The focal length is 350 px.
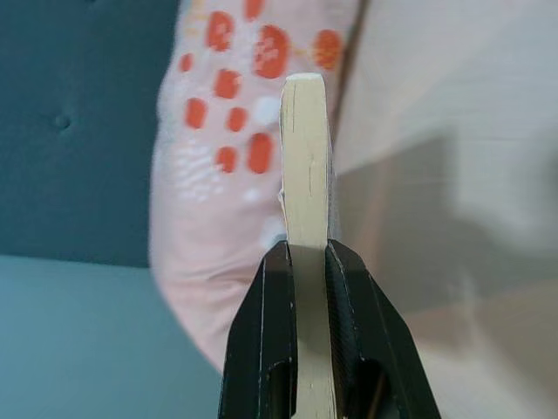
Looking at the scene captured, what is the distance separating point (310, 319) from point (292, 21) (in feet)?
0.961

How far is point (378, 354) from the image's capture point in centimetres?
6.7

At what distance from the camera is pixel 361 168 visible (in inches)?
11.41

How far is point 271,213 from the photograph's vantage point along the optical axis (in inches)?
12.78

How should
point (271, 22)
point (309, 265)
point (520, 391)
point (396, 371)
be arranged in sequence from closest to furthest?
1. point (396, 371)
2. point (309, 265)
3. point (520, 391)
4. point (271, 22)

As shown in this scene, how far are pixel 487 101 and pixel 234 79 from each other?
0.200 m

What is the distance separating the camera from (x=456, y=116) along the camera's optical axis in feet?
0.747

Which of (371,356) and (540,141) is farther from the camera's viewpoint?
(540,141)

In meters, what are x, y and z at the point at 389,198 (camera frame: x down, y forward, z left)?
(-0.006, 0.260, -0.082)

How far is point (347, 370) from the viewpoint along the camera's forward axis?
70 millimetres

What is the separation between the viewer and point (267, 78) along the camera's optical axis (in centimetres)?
31.2

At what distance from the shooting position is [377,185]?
0.272 meters

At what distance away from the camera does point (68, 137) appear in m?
0.579

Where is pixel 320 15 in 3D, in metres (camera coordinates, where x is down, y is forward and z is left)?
(-0.179, 0.327, -0.039)

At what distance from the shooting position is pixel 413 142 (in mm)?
251

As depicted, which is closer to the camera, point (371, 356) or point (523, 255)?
point (371, 356)

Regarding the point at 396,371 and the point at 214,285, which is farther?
the point at 214,285

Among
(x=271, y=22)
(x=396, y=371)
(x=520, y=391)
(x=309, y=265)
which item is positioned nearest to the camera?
(x=396, y=371)

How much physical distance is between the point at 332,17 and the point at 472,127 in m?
0.188

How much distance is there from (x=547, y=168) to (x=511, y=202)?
0.023m

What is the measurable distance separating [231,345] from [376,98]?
0.269 meters

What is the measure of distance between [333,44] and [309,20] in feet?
0.106

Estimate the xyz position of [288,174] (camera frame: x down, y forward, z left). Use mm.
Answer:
(-10, 104, -3)
